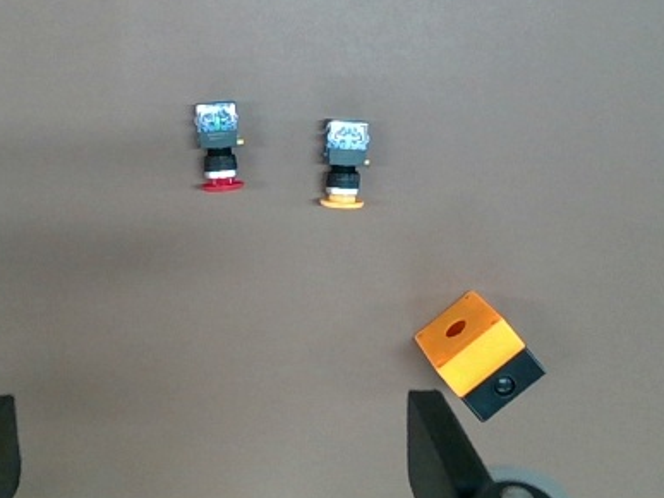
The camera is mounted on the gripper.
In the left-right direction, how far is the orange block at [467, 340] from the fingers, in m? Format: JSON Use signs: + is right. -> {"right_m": 0.193}
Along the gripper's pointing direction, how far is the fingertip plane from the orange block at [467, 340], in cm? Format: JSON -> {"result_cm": 38.2}
